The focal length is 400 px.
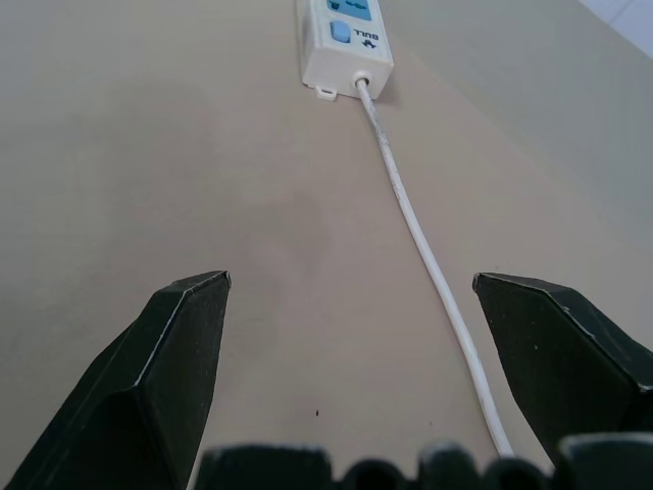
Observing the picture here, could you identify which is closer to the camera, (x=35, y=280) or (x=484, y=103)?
(x=35, y=280)

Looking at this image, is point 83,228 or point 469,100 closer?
point 83,228

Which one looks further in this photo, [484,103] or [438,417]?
[484,103]

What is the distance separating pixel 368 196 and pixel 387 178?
0.026m

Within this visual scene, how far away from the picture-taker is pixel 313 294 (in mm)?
220

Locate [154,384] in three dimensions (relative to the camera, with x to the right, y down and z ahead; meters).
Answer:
(-0.026, 0.021, 0.062)

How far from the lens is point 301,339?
0.203m

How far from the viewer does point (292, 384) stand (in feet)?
0.617

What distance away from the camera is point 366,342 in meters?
0.217

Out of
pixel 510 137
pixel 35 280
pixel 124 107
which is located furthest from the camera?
pixel 510 137

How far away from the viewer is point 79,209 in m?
0.194

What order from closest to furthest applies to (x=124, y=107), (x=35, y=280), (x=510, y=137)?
(x=35, y=280) → (x=124, y=107) → (x=510, y=137)

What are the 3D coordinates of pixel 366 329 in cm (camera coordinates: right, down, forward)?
(2.5, 4.6, 22.1)

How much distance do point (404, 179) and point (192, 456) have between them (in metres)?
0.248

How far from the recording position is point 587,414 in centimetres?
6.5

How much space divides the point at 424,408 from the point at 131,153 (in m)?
0.210

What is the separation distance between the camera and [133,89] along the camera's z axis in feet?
0.795

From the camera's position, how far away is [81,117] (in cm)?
22.0

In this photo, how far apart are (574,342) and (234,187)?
19.8 cm

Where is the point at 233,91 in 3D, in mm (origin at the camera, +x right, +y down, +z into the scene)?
(-60, -105, 272)

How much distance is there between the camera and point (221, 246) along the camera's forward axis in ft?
0.698
